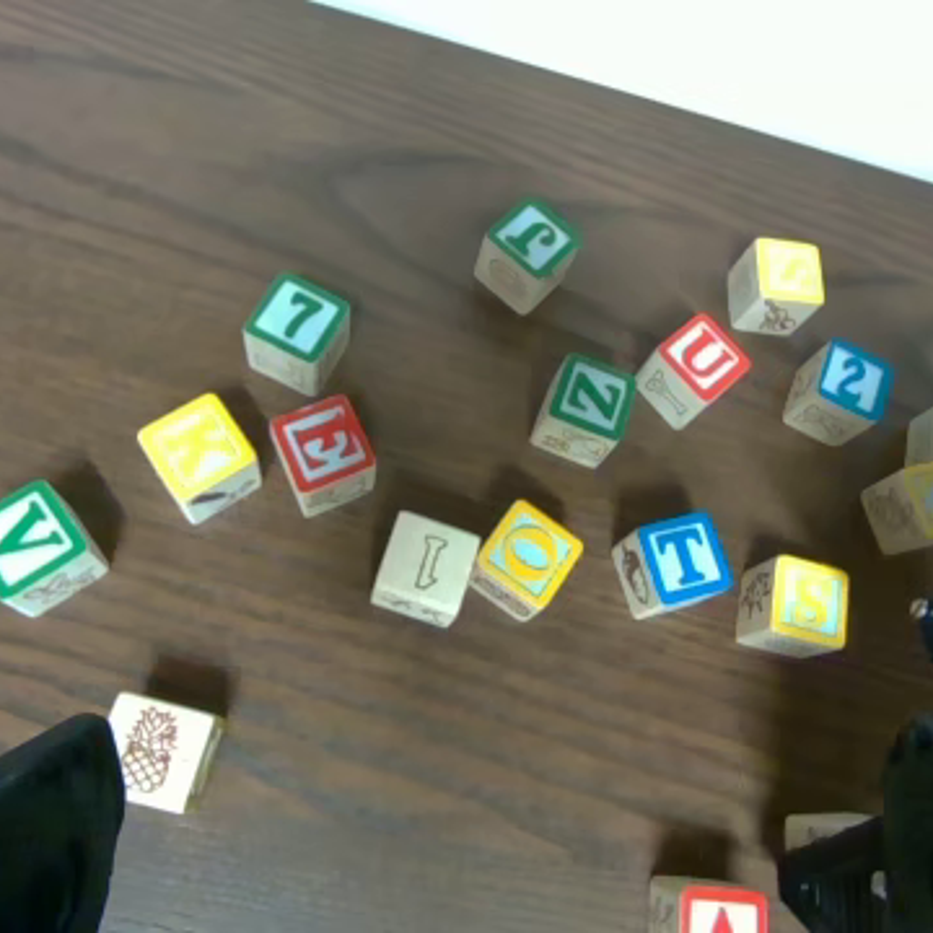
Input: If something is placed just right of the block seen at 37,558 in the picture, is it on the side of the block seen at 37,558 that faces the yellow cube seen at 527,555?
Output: Yes.
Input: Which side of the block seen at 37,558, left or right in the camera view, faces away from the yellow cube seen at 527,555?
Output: Left.
